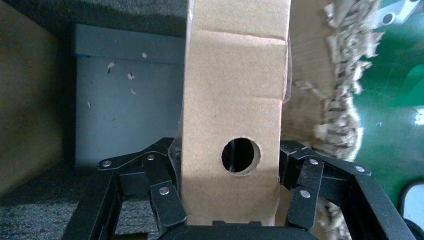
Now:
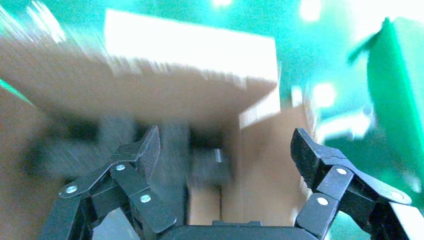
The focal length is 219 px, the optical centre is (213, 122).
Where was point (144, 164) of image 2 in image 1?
on the gripper
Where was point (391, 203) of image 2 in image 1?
on the gripper
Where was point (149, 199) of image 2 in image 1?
on the gripper
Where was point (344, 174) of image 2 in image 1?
on the gripper
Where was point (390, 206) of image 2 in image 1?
on the gripper
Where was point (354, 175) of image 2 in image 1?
on the gripper
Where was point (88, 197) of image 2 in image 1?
on the gripper
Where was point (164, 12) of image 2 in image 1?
out of view
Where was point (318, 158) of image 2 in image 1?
on the gripper
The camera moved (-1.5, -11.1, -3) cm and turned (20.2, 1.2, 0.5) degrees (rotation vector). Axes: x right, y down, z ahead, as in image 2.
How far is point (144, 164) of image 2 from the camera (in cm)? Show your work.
Same point in image 1: it moves with the camera, so can't triangulate
Depth ≈ 11.8 cm
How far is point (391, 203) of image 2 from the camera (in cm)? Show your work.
Same point in image 1: it moves with the camera, so can't triangulate
Depth ≈ 8.4 cm
